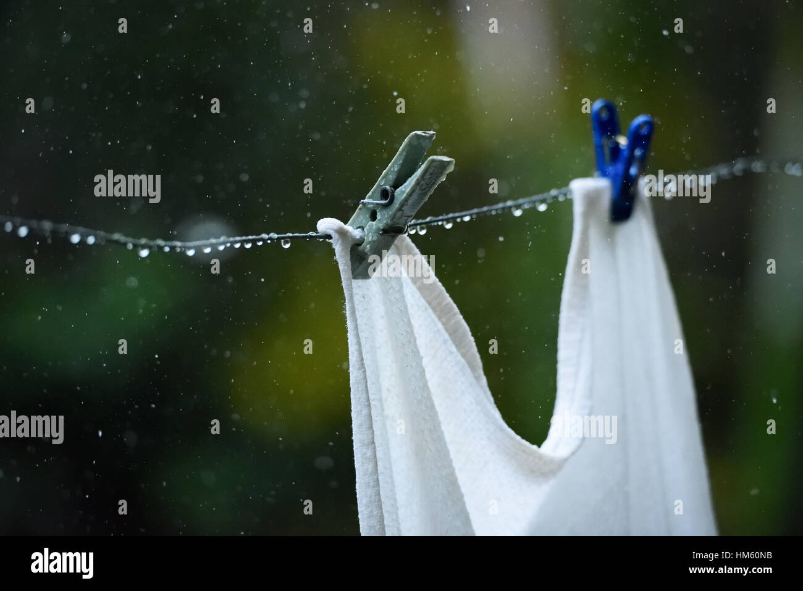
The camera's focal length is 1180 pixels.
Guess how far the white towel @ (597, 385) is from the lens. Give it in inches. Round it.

23

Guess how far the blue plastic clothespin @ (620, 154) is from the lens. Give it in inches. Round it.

22

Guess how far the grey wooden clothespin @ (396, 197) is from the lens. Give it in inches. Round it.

23

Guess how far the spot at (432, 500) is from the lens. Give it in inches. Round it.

25

